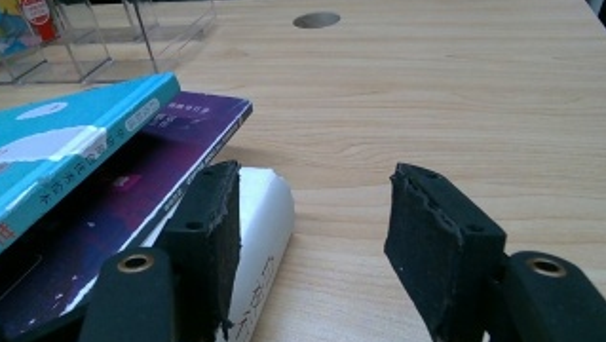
Estimate the distance between the camera and the spot at (x=515, y=276).
A: 10.3 centimeters
B: 6.9 centimeters
=> B
What's the distance from my viewpoint to the bottom book at (x=255, y=278)?
A: 15.1 centimeters
B: 10.3 centimeters
=> A
So is the spot at (x=278, y=318) further from the camera than 30 centimeters, would you say?
A: No
B: Yes
=> A
is the spot at (x=295, y=217) further away than 8 centimeters from cam
A: No
B: Yes
=> B
Which one is closer up, the spot at (x=23, y=209) or the spot at (x=99, y=168)?
A: the spot at (x=23, y=209)
B: the spot at (x=99, y=168)
=> A
How far off is the spot at (x=278, y=318) from the bottom book at (x=255, y=278)?
A: 5.3 centimeters
B: 2.6 centimeters
=> B
camera to the spot at (x=120, y=171) distance pls
A: 25.1 centimeters
B: 17.6 centimeters
C: 12.3 centimeters
=> B
